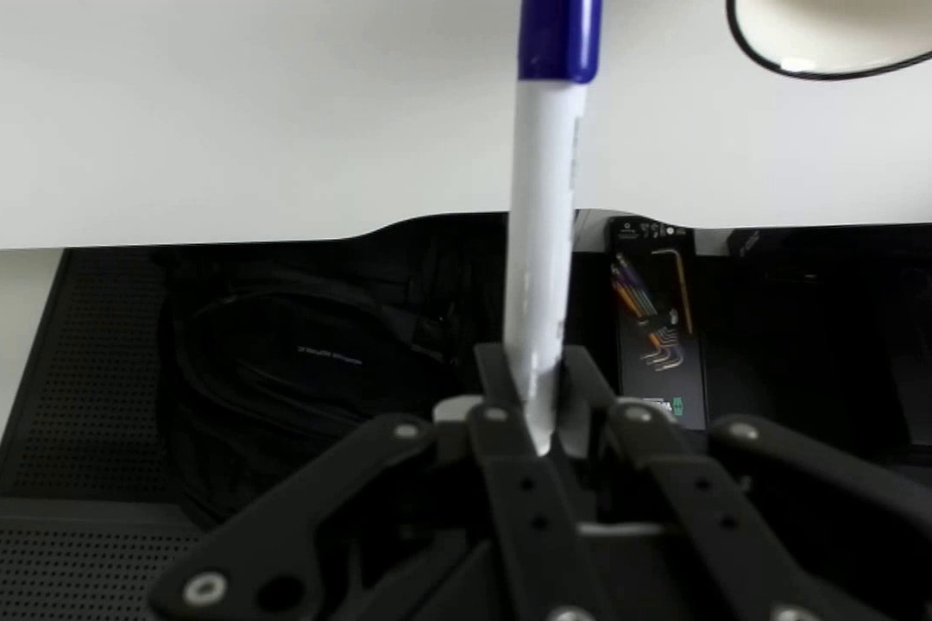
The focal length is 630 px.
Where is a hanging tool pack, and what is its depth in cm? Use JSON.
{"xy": [659, 346], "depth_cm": 71.5}
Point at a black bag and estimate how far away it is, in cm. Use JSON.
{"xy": [297, 363], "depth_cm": 57.6}
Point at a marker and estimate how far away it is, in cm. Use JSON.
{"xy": [544, 191], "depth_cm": 14.1}
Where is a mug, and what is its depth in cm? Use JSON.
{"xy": [840, 35], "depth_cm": 21.1}
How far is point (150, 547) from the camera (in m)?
0.680
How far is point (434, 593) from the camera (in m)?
0.086
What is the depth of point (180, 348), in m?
0.539
